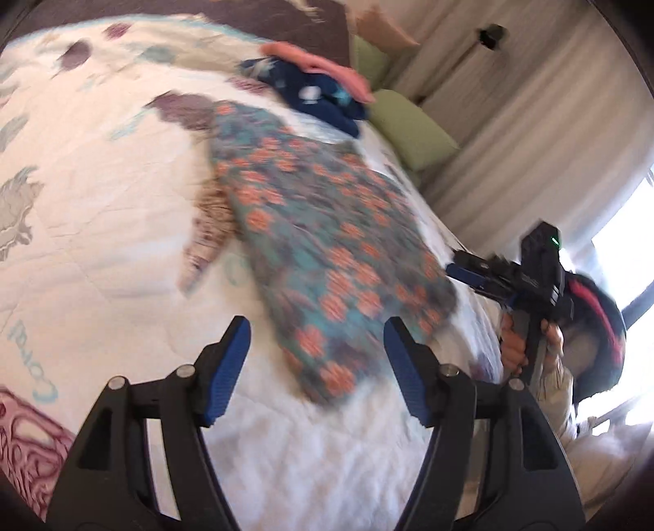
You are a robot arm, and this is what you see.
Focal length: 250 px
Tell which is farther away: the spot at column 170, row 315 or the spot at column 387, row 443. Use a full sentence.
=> Seen from the camera, of the spot at column 170, row 315 and the spot at column 387, row 443 the further one is the spot at column 387, row 443.
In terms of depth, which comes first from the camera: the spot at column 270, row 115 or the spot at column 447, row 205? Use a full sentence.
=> Weighing the spot at column 270, row 115 against the spot at column 447, row 205 for camera distance, the nearer is the spot at column 270, row 115.
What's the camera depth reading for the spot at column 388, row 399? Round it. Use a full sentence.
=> The estimated depth of the spot at column 388, row 399 from the camera is 0.17 m.
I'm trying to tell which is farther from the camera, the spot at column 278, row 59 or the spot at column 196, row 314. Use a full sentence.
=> Measured from the camera, the farther of the spot at column 278, row 59 and the spot at column 196, row 314 is the spot at column 278, row 59.
